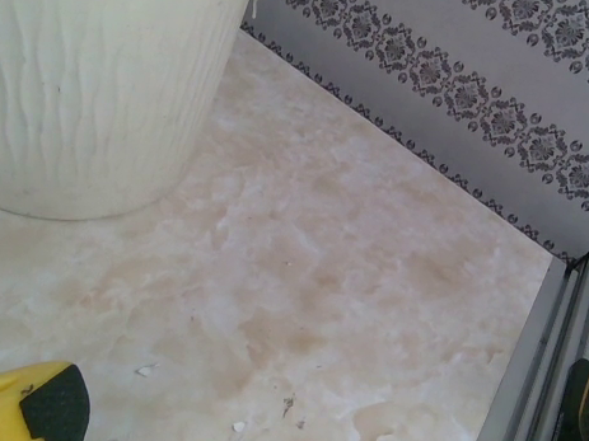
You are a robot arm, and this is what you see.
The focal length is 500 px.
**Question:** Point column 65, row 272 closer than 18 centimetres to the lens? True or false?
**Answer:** false

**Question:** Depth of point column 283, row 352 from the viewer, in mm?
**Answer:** The depth is 382 millimetres.

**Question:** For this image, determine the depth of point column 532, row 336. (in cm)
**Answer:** Point column 532, row 336 sits about 48.4 centimetres away.

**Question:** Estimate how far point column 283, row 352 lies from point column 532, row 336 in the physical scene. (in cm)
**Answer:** It's about 26.6 centimetres.

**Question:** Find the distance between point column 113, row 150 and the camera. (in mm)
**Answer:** It's about 358 millimetres away.

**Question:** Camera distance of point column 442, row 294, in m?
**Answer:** The depth is 0.481 metres.

